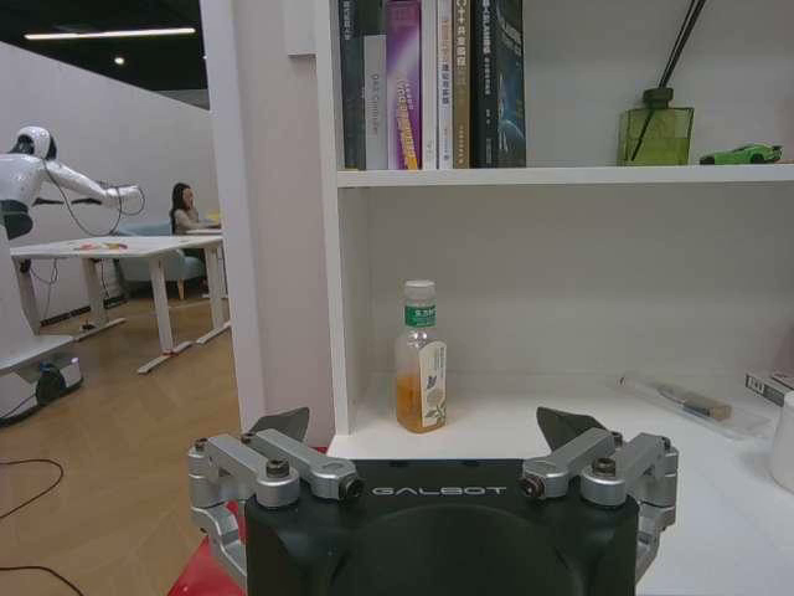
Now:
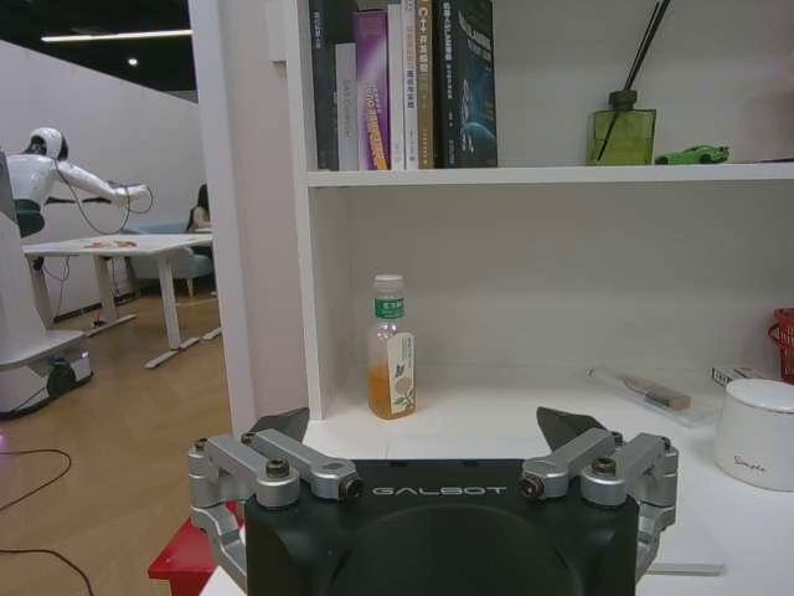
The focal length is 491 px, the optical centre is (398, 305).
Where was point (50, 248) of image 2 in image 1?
[38, 251]
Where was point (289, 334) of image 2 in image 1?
[304, 342]
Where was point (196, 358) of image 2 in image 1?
[189, 363]
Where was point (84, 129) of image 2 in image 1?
[72, 129]
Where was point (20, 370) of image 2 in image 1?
[8, 377]
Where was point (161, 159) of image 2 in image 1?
[151, 160]
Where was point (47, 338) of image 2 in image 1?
[35, 343]
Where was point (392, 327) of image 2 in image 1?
[423, 335]
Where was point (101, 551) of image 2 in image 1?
[97, 567]
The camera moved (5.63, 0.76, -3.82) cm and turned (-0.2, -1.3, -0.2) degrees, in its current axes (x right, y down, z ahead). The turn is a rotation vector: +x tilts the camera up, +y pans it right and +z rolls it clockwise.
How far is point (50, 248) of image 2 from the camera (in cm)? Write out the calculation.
Same point in image 1: (38, 251)
Lens distortion: small
Corrected for the turn = (38, 251) rotated by (0.2, 1.3, 0.2) degrees = (55, 249)
Parallax in x = 55 − 50 = 5 px, too small to triangulate
Depth by eye ≈ 311.6 cm
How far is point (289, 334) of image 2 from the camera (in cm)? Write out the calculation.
Same point in image 1: (304, 342)
Lens distortion: small
Corrected for the turn = (304, 342) rotated by (0.2, 1.3, 0.2) degrees = (315, 340)
Parallax in x = 315 − 289 = 26 px
Pixels from centre = 315 − 398 = -83 px
Depth = (focal length × move right − pixels from centre × move ahead) / parallax = (491 × 5.63 − (-83) × (-3.82)) / 26 = (2764.33 − 317.06) / 26 = 2447.27 / 26 = 94.1 cm
